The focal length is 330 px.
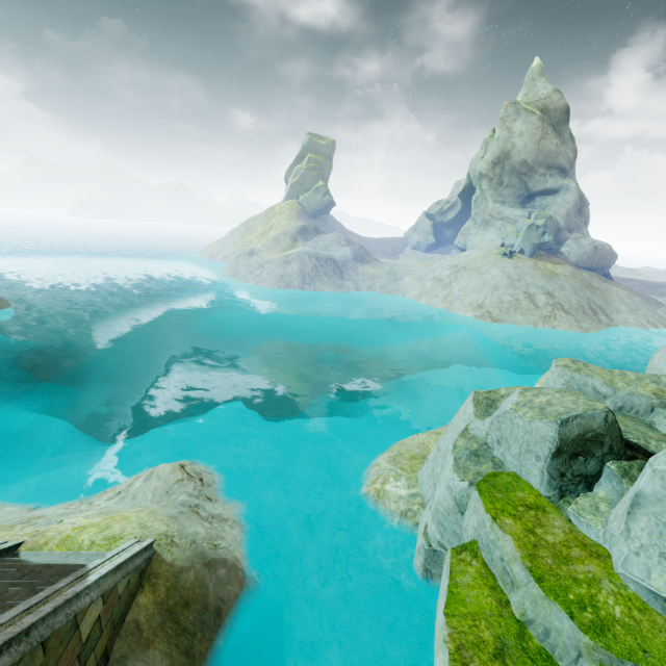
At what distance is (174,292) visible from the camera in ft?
172

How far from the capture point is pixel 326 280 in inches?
1742

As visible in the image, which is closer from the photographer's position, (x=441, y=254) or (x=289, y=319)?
(x=289, y=319)

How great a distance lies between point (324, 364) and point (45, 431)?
2067cm

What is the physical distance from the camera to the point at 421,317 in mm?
39281

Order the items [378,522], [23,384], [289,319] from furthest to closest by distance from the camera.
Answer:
[289,319]
[23,384]
[378,522]

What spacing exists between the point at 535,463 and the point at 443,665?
3.99 metres

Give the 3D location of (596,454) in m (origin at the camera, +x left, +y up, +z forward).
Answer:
(-5.36, -2.46, 6.77)

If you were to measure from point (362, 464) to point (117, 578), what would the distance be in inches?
333

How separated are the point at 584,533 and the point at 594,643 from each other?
77.9 inches

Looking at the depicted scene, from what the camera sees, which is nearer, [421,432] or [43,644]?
[43,644]

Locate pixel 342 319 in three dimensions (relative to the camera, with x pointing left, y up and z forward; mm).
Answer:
(-1135, 1493, 38219)

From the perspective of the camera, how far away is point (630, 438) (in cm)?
743

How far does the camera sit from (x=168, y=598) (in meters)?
6.43

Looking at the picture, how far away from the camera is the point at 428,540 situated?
833cm

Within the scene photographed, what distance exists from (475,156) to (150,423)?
204 ft

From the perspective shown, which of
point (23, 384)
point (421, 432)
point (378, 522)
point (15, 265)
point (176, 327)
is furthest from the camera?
point (15, 265)

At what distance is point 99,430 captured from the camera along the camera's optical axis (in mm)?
21547

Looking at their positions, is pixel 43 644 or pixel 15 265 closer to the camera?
pixel 43 644

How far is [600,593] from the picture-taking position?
492 centimetres

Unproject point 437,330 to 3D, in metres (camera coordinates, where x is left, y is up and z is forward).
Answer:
(-11.29, 0.28, 35.94)

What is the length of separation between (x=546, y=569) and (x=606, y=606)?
2.49 ft

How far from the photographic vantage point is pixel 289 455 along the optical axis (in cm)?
1277
